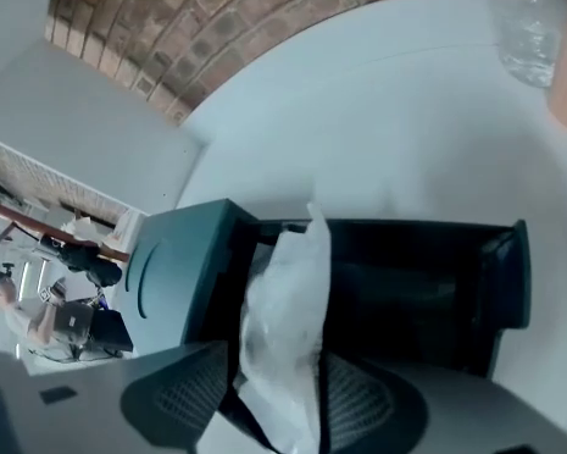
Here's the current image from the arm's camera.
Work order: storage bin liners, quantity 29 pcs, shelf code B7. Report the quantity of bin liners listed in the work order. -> The work order lists 29 pcs of bin liners.
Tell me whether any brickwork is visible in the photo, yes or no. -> Yes, there is.
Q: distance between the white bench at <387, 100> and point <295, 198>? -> about 5.5 inches
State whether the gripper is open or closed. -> Partly open, around a white item.
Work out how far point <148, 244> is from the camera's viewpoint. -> about 7.7 inches
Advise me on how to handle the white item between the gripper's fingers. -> Hold it gently but securely, since it looks thin and crumpled and could slip or tear.
